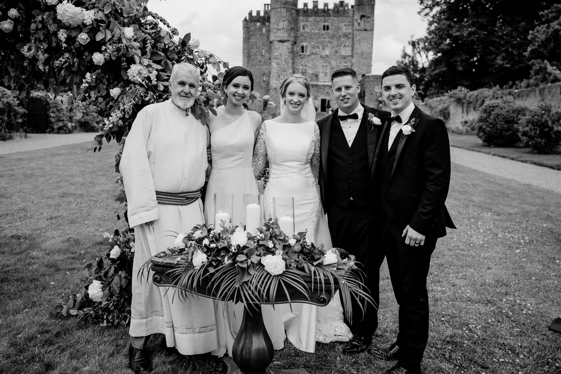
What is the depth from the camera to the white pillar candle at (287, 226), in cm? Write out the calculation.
Edges: (288, 215), (288, 237)
Real span across the line of sight ≈ 13.3 cm
Span in the image = 237 − 215 = 22 px
Focal length ≈ 400 px
Depth = focal length × real span ÷ span in the image = 400 × 13.3 ÷ 22 = 241.8 cm
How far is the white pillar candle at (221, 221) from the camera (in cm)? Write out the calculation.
Edges: (220, 211), (220, 229)
Real span across the line of sight ≈ 11.9 cm
Span in the image = 229 − 211 = 18 px
Depth = focal length × real span ÷ span in the image = 400 × 11.9 ÷ 18 = 264.4 cm
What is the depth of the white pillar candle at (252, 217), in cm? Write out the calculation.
Edges: (252, 203), (253, 235)
Real span across the line of sight ≈ 20.5 cm
Span in the image = √((253 − 252)² + (235 − 203)²) = 32 px
Depth = focal length × real span ÷ span in the image = 400 × 20.5 ÷ 32 = 256.2 cm
